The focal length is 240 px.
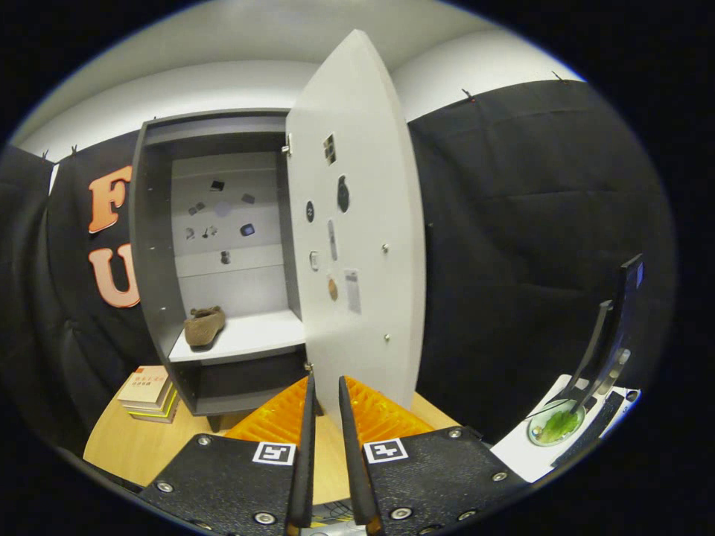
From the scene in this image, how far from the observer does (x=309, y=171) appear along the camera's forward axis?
1.175 ft

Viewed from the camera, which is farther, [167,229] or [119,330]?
[119,330]

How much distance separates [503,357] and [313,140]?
3.493 ft

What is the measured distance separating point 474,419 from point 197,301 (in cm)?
136.2

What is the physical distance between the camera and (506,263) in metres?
0.82

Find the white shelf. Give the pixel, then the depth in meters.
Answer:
[255, 335], 0.526 meters

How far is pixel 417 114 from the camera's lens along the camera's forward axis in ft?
3.98

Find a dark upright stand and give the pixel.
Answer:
(612, 335)

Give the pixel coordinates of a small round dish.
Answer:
[554,426]

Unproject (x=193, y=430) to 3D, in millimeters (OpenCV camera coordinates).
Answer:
(-429, 517, 404)

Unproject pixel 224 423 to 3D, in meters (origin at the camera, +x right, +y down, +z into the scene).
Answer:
(-0.351, 0.499, 0.469)

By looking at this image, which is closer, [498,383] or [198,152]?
[198,152]

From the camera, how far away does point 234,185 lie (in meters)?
0.66

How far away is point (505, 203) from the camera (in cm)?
78.9

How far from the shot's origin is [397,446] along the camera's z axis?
6.1 cm

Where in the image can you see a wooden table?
(135, 447)

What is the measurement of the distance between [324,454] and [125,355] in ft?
3.27

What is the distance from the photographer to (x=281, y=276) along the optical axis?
74.9 centimetres

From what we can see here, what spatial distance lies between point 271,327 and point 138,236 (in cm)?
40.9

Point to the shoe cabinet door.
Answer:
(356, 223)

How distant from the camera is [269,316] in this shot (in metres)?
0.67

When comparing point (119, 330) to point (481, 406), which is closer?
point (119, 330)
